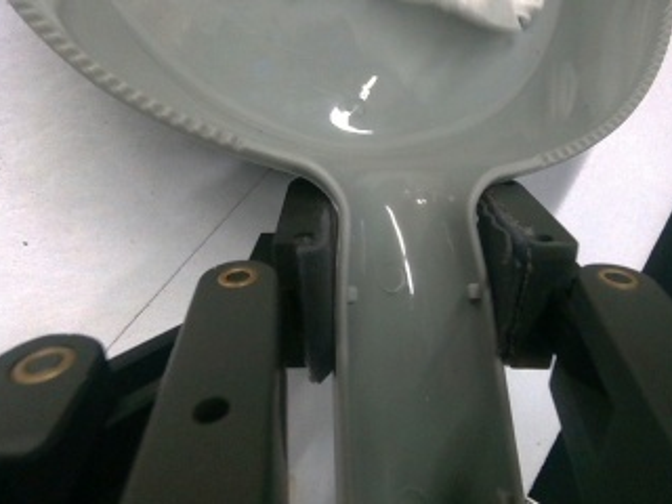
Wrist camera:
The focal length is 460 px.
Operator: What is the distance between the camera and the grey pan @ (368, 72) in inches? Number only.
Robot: 4.9
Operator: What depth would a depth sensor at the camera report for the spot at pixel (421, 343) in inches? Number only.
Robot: 3.4
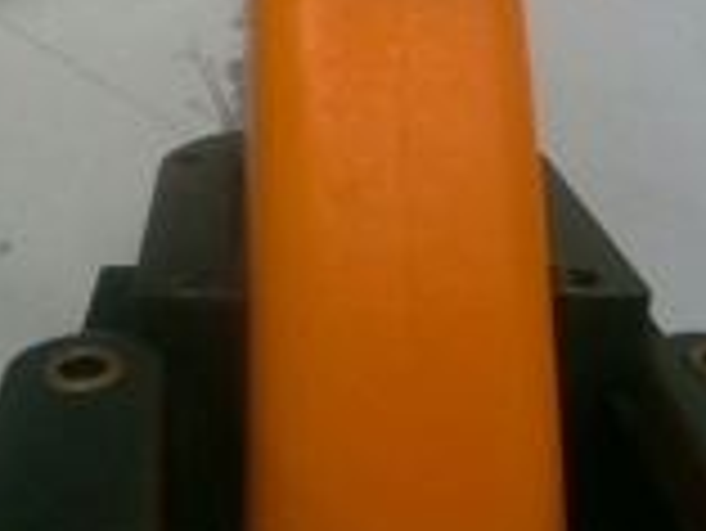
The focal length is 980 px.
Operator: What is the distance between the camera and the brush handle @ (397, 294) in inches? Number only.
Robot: 2.9
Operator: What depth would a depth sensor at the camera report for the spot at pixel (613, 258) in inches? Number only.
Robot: 3.4
